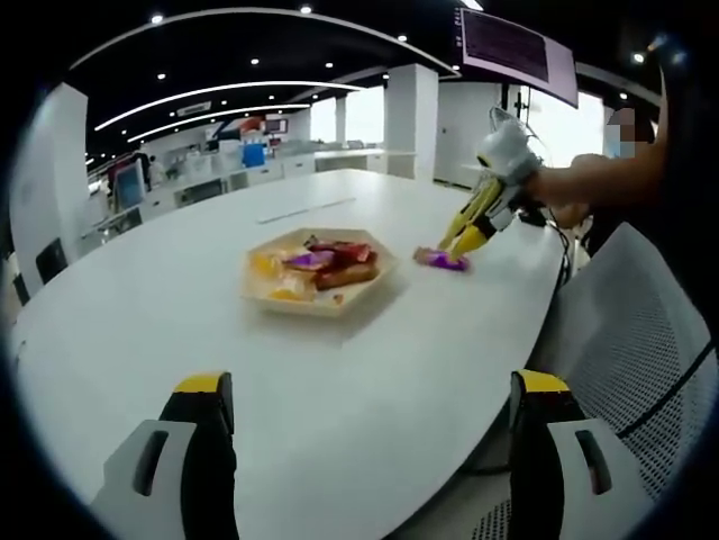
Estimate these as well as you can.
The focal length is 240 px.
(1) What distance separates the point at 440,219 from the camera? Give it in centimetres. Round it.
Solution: The camera is 56 centimetres from the point at 440,219.
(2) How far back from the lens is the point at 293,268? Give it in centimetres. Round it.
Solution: It's 30 centimetres away.
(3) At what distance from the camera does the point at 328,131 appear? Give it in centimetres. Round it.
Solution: 550 centimetres from the camera.
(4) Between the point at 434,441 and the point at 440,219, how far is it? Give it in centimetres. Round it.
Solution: That's roughly 50 centimetres.
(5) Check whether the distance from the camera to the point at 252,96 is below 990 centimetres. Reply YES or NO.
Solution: YES
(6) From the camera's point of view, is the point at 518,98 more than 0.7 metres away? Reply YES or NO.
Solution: YES
